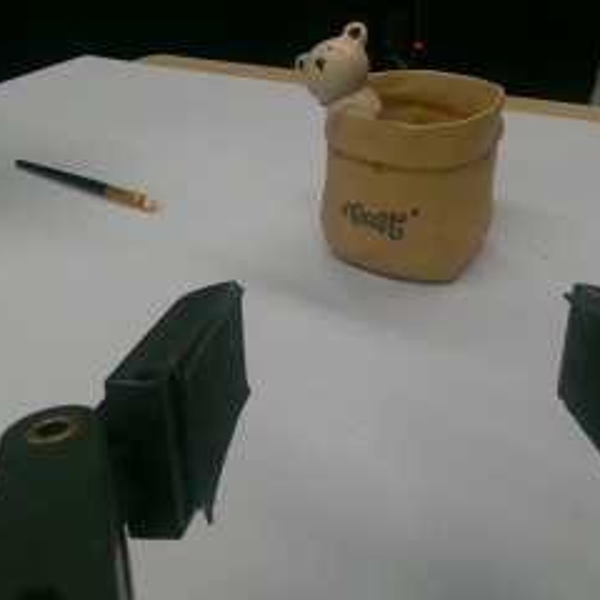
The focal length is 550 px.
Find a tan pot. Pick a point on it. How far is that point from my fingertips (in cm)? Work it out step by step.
Where the fingertips would meet: pixel (399, 331), depth ~ 11.2 cm
Tan pot: pixel (406, 206), depth ~ 22.9 cm
Forward = object depth - fingertip depth = 22.9 - 11.2 = 11.7 cm
Right of the fingertips ~ 1.2 cm
Down from the fingertips ~ -4.6 cm
Distance = sqrt(forward**2 + right**2 + down**2) = sqrt(11.7**2 + 1.2**2 + (-4.6)**2) = 12.6 cm
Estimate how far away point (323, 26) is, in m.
1.604
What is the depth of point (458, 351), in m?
0.221
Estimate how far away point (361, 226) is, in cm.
24.6
